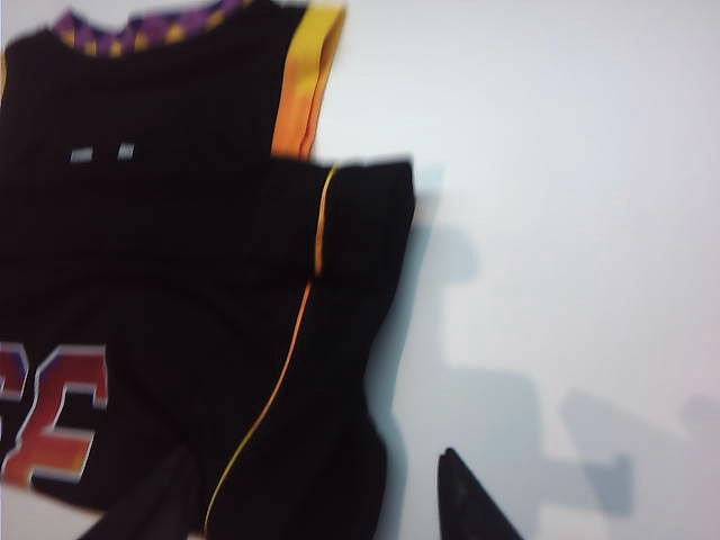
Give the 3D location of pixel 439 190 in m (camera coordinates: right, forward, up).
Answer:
(0.034, 0.237, 0.036)

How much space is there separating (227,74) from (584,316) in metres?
0.238

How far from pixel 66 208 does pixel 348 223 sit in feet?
0.669

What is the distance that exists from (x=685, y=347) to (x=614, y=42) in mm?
132

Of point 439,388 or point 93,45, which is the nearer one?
point 439,388

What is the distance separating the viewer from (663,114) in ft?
0.683

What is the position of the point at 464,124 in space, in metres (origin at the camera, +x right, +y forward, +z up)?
(0.046, 0.240, 0.068)

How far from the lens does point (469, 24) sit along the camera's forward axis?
0.824 feet

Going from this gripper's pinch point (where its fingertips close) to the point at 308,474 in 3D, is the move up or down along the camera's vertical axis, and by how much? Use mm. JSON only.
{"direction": "down", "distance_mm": 48}

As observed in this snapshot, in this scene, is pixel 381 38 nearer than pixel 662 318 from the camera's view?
No

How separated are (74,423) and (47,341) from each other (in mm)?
55

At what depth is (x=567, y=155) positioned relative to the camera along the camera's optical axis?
0.219 m

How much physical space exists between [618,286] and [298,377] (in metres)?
0.137

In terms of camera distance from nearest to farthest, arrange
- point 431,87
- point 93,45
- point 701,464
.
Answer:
point 701,464 < point 431,87 < point 93,45

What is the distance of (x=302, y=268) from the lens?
23.9cm

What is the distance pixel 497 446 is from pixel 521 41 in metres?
0.181

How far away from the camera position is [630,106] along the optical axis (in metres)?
0.214

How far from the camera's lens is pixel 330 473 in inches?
8.40

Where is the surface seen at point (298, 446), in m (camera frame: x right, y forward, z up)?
(-0.029, 0.217, -0.075)

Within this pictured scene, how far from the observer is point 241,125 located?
0.291 meters

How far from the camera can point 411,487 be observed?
213 mm

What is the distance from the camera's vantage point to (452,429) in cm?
21.1

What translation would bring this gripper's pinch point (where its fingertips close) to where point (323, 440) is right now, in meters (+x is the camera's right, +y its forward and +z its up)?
(-0.009, 0.120, -0.035)

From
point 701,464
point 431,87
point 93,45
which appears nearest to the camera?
point 701,464

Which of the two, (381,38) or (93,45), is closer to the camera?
(381,38)

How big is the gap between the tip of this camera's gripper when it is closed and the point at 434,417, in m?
0.128

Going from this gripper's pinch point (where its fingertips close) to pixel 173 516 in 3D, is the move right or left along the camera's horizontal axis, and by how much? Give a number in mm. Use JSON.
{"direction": "left", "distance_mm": 24}
